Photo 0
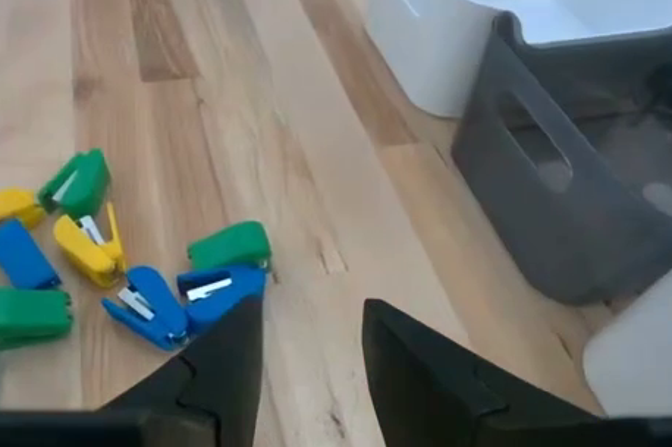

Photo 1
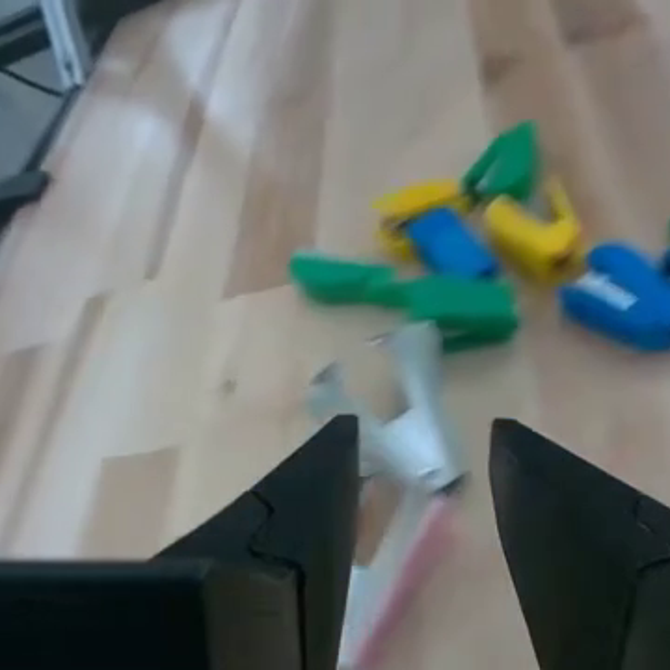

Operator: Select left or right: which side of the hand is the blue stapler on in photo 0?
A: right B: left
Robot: B
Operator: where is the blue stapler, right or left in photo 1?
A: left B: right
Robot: B
